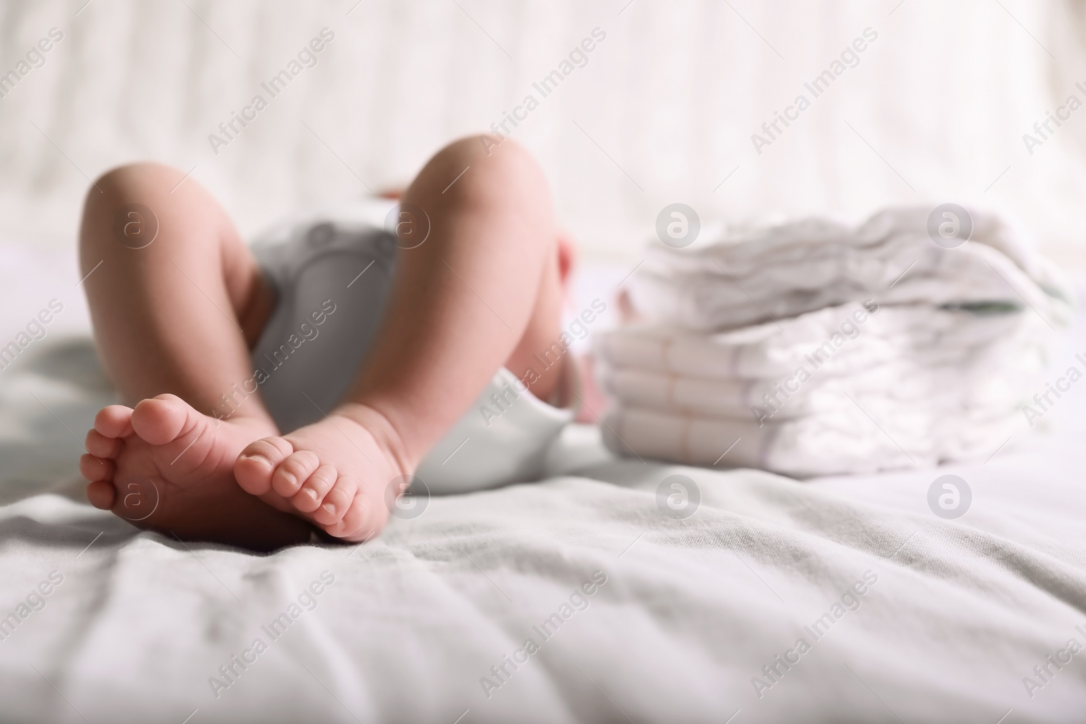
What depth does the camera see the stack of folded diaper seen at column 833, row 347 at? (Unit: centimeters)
48.6 centimeters.

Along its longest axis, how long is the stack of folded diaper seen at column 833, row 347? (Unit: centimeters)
21.0 centimeters.

